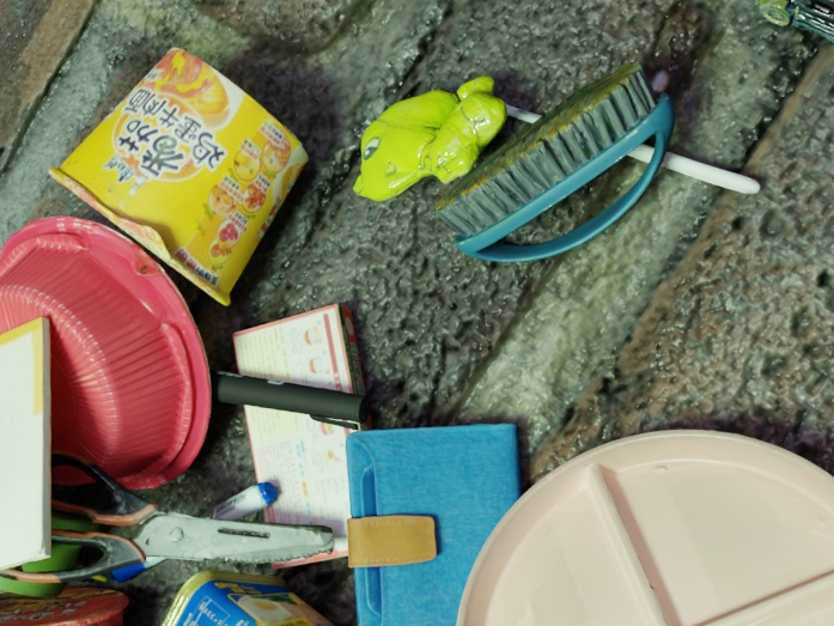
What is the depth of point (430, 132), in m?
0.651
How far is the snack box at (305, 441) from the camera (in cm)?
69.7
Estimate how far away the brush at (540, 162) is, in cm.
62.5
